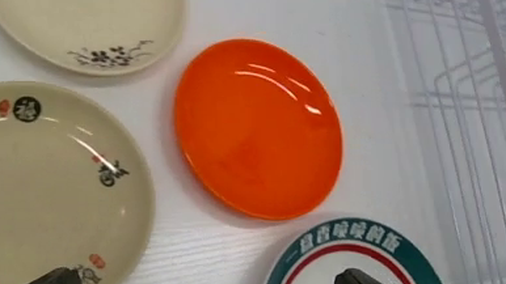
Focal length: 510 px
If this photo were printed on thin paper and viewed from the printed side, on which side would the cream plate @ [24, 182] be: left or right?
Options: right | left
left
For someone standing in front of the camera and facing it, is the cream plate @ [24, 182] to their right or left?
Options: left | right
right
